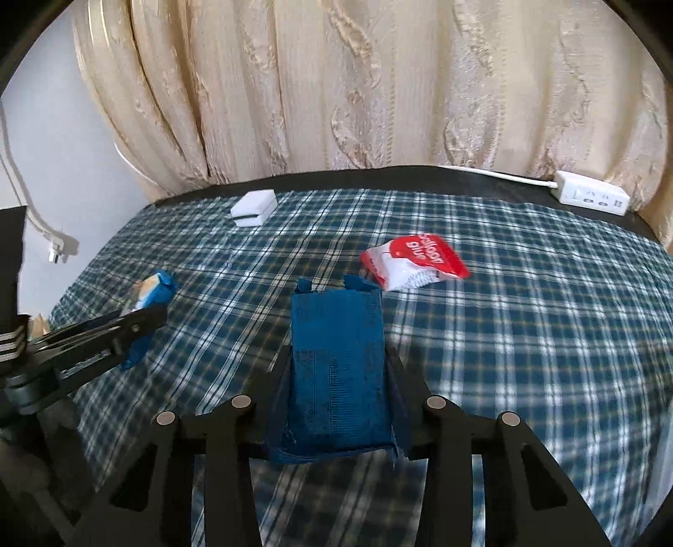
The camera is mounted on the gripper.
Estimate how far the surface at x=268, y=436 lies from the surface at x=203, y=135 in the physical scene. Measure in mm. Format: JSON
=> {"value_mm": 501}
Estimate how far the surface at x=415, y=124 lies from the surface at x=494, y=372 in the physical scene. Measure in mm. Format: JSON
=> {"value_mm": 329}
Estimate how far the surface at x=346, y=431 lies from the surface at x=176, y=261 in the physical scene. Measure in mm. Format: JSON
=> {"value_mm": 314}
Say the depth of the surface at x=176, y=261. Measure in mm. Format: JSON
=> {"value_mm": 299}
